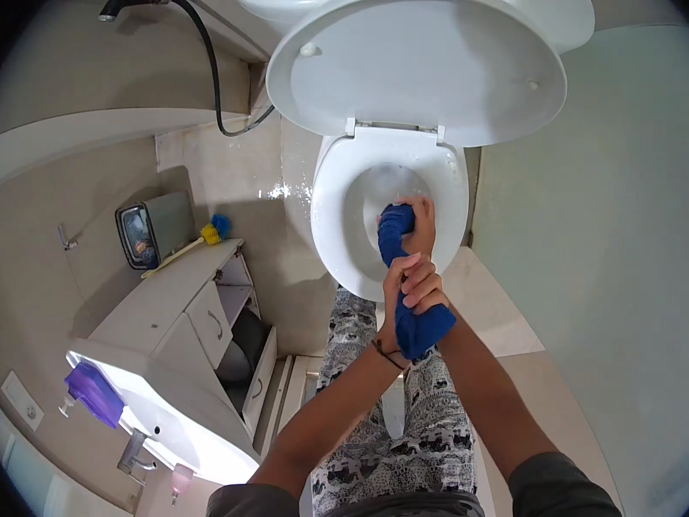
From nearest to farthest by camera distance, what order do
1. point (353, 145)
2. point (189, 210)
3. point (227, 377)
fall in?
point (353, 145) < point (227, 377) < point (189, 210)

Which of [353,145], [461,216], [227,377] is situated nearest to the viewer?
[353,145]

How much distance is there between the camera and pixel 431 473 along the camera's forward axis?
0.370 m

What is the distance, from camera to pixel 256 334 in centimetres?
106.2

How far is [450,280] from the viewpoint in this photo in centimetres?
109.3

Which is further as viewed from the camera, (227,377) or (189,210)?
(189,210)

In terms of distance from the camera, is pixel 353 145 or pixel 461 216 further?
pixel 461 216

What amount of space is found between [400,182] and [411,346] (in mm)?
536

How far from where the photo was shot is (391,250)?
378 millimetres

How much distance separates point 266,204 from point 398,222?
70.1 cm

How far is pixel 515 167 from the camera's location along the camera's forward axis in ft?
2.175

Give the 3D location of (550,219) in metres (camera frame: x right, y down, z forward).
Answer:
(0.640, -0.127, 0.641)

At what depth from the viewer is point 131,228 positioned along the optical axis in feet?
2.458

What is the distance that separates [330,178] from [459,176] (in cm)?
27.4

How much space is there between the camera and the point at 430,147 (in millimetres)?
486

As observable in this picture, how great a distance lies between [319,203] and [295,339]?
86.8 centimetres

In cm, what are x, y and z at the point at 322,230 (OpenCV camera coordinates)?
(-4.9, -6.2, 59.5)

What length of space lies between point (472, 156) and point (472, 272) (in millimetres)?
483

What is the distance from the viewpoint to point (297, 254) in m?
1.063

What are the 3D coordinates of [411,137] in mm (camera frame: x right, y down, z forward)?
(132, -245, 483)

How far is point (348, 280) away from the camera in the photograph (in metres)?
0.642

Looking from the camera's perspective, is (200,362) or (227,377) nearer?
(200,362)

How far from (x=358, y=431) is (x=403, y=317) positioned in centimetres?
37.0
